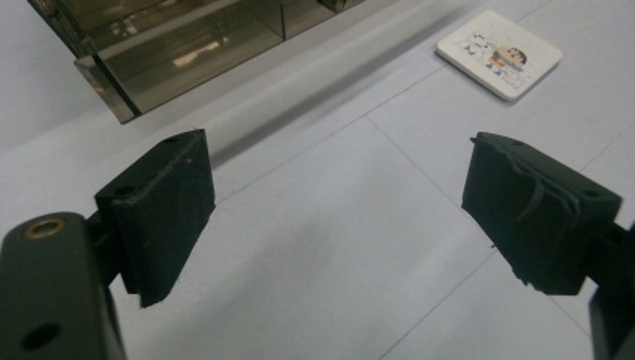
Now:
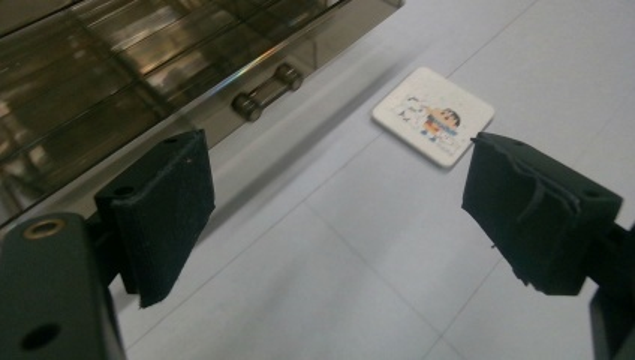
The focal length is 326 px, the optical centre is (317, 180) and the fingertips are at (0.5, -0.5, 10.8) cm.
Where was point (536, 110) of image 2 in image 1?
[607, 59]
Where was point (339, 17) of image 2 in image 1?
out of view
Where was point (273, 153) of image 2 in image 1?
[336, 72]
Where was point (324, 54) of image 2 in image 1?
out of view
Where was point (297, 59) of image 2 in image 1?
out of view
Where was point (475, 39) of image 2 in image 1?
out of view
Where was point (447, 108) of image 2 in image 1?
[513, 47]
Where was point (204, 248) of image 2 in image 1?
[264, 145]
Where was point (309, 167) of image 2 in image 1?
[372, 86]
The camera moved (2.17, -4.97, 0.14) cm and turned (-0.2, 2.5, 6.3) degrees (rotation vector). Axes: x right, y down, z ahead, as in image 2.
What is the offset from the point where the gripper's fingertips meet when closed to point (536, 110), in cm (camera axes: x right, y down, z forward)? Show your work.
Same point in image 1: (607, 59)
Lens distortion: small
With the camera's turn undone = (607, 59) rotated by (0.2, -2.5, -6.3) degrees = (569, 33)
Disparity in y = 33 - 110 = -77 px
Pixels from centre = 33 - 180 = -147 px
Depth = (focal length × move down - pixels from centre × move ahead) / disparity = (326 × (-4.97) - (-147) × 0.14) / (-77) = (-1620.22 - (-20.58)) / (-77) = -1599.64 / (-77) = 20.8 cm
Right of the camera = (x - centre x) × depth / focal length = (536 - 317) × 20.8 / 326 = 14.0 cm
Down from the camera = (y - centre y) × depth / focal length = (110 - 180) × 20.8 / 326 = -4.5 cm
Offset = (right, down, depth) - fingertips = (14.0, -4.5, 20.8) - (0.5, -0.5, 10.8) = (13.5, -4.0, 10.0) cm
Is that point where the fingertips would close? no
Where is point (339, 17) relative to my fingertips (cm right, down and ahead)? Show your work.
Same point in image 1: out of view, so can't triangulate
Depth by eye ≈ 16.4 cm
Right of the camera = (x - centre x) × depth / focal length = (339 - 317) × 16.4 / 326 = 1.1 cm
Down from the camera = (y - centre y) × depth / focal length = (17 - 180) × 16.4 / 326 = -8.2 cm
Offset = (right, down, depth) - fingertips = (1.1, -8.2, 16.4) - (0.5, -0.5, 10.8) = (0.6, -7.7, 5.6) cm
Is that point where the fingertips would close? no
